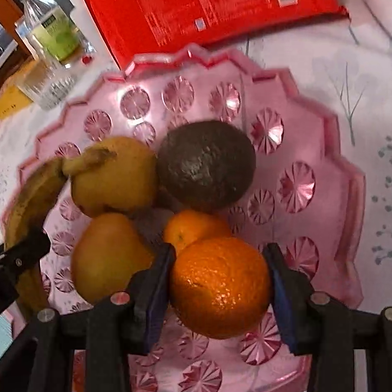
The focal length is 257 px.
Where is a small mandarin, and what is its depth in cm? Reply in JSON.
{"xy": [194, 229], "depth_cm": 14.8}
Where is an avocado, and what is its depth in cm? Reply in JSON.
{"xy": [207, 165], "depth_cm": 13.6}
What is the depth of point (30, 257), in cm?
13.1
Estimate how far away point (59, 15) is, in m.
0.325
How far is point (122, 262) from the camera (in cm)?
13.0
